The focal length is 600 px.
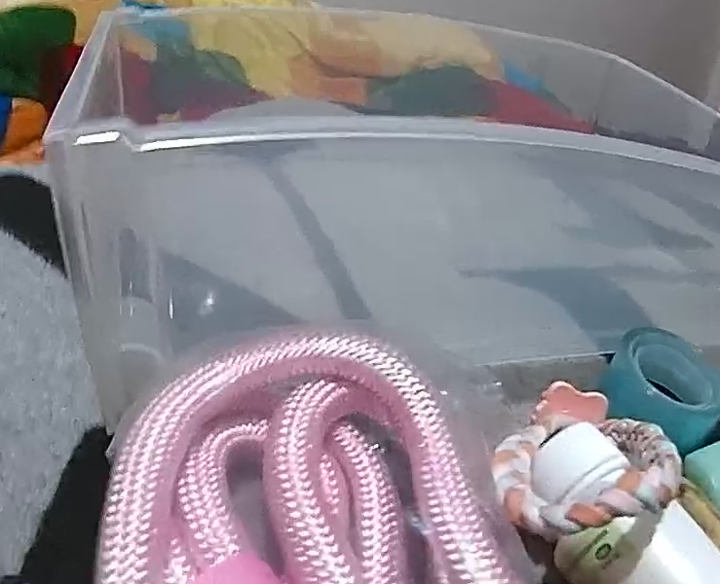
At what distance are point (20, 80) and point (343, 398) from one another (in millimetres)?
609

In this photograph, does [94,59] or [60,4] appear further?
[60,4]

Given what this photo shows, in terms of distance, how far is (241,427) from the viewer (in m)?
0.12

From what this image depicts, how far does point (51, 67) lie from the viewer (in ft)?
1.86

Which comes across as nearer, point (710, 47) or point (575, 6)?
point (575, 6)

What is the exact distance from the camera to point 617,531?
0.331ft

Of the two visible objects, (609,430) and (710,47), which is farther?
(710,47)

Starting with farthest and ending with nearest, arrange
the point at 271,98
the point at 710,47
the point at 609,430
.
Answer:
1. the point at 710,47
2. the point at 271,98
3. the point at 609,430

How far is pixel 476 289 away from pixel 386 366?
0.04 meters

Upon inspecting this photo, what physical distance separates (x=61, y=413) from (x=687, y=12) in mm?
2488

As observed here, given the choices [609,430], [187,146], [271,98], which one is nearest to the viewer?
[187,146]

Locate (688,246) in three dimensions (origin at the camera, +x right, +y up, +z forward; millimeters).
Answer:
(101, 18, 165)

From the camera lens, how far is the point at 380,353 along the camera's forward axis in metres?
0.13

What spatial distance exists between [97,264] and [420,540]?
0.08 m

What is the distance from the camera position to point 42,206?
0.22 m

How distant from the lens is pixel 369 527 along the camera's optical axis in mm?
103

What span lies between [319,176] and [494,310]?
6.6cm

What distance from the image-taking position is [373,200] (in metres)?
0.12

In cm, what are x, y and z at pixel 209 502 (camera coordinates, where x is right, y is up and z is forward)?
(-2.7, -3.8, 10.2)

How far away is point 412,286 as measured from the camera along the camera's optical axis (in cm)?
14.5

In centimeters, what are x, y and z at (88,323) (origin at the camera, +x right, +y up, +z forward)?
(-5.7, -0.5, 11.8)

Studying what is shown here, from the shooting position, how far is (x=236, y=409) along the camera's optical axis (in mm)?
120

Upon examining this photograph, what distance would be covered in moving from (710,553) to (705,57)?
259.4cm
